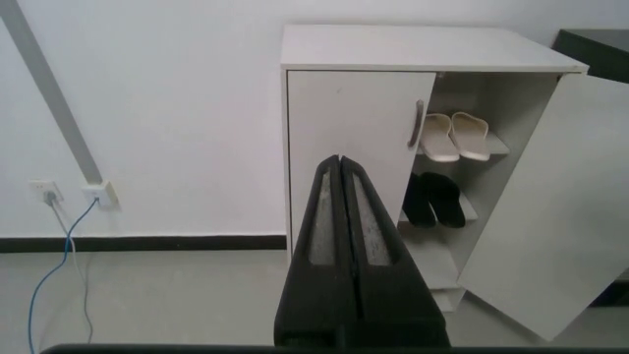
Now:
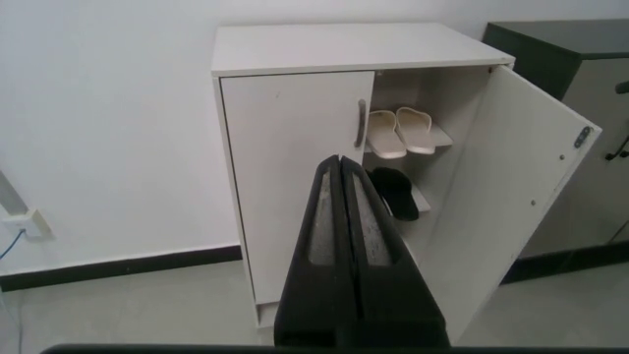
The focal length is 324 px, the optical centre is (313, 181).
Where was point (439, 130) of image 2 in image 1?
[495, 137]
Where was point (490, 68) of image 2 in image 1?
[559, 76]
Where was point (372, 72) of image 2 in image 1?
[434, 73]
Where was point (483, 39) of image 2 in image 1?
[553, 46]
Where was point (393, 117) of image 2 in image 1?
[448, 121]
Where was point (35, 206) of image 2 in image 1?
[109, 179]
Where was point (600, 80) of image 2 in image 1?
out of view
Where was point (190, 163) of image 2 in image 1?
[245, 152]
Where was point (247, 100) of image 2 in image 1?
[310, 94]
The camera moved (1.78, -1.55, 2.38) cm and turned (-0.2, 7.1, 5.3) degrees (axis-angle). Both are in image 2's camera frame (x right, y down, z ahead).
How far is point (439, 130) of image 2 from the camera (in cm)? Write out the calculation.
Match in image 1: (495, 137)
Lens distortion: small
Corrected for the turn = (495, 137) rotated by (0.2, -7.1, -5.3) degrees = (441, 125)
Disparity in y = 125 - 130 = -5 px, too small to triangulate
Depth by eye ≈ 74.7 cm
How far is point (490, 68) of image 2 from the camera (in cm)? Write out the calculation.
Match in image 1: (559, 76)
Lens distortion: small
Corrected for the turn = (559, 76) rotated by (0.2, -7.1, -5.3) degrees = (492, 64)
Disparity in y = 64 - 68 = -4 px, too small to triangulate
Depth by eye ≈ 56.5 cm
